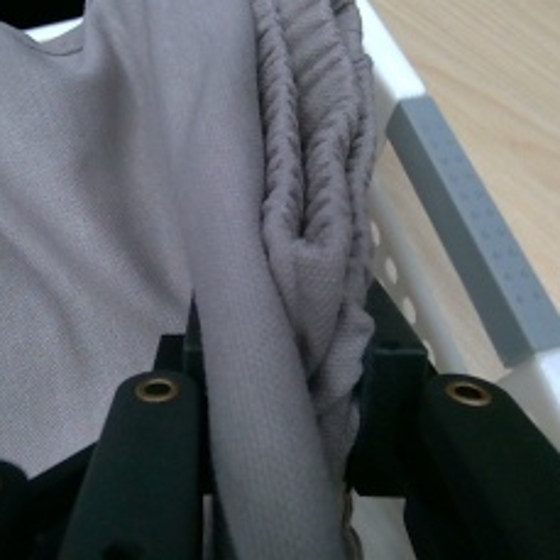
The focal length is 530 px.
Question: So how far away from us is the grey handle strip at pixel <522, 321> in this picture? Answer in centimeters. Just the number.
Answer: 11.9

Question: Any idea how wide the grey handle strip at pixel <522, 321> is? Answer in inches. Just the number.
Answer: 0.6

